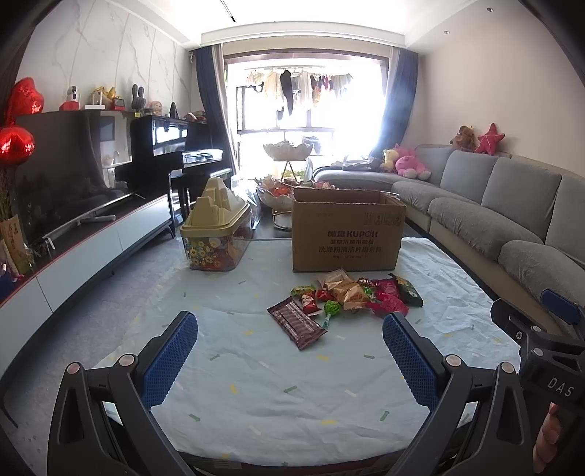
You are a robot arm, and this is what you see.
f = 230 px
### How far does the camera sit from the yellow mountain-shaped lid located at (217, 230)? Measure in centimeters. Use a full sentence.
The yellow mountain-shaped lid located at (217, 230) is at a depth of 43.4cm.

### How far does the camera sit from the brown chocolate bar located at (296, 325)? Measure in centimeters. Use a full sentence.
The brown chocolate bar located at (296, 325) is at a depth of 31.2cm.

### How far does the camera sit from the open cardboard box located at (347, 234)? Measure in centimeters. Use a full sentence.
The open cardboard box located at (347, 234) is at a depth of 42.8cm.

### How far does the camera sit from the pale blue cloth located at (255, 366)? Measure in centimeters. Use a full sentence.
The pale blue cloth located at (255, 366) is at a depth of 25.7cm.

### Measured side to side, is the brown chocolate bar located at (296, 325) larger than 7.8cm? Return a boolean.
False

